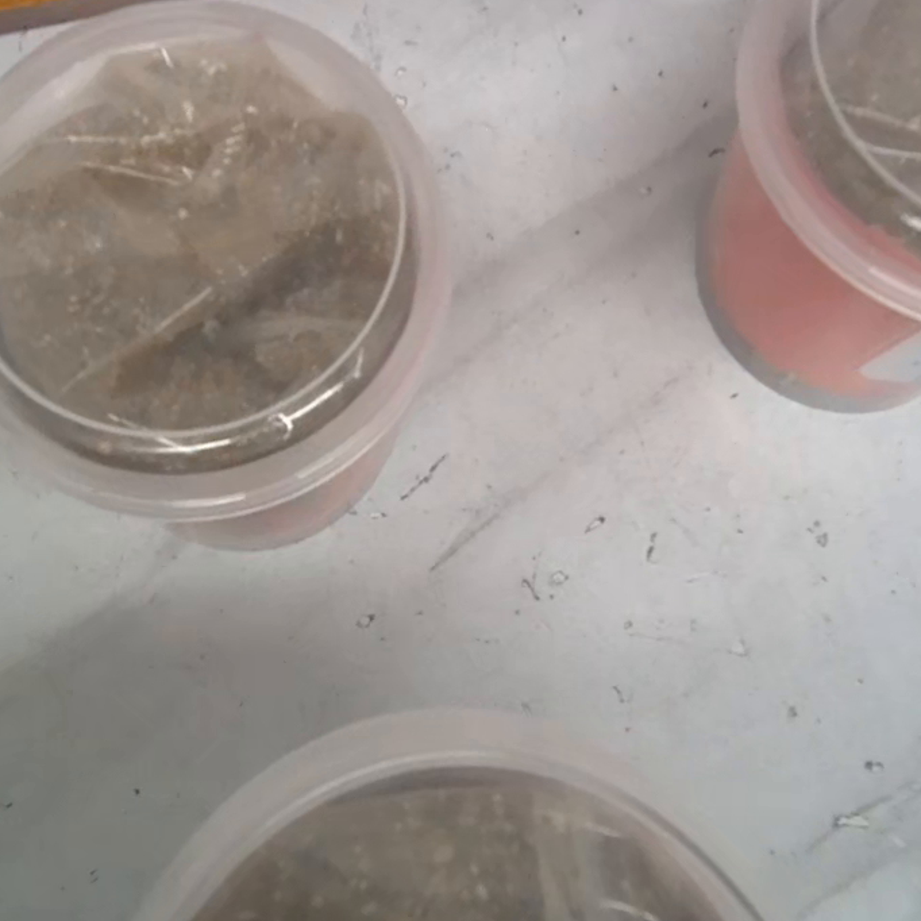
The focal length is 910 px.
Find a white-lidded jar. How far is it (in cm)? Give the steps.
Position in the image: (185, 216)
Edge pixels: (101, 505), (275, 13)
Apparent span = √((275 − 101)² + (505 − 13)²) = 522 px
Physical span ≈ 7.7 cm
Depth = focal length × physical span ÷ apparent span = 910 × 7.7 ÷ 522 = 13.4 cm
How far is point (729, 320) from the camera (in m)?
0.189
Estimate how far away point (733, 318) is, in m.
0.187
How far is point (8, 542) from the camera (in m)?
0.181
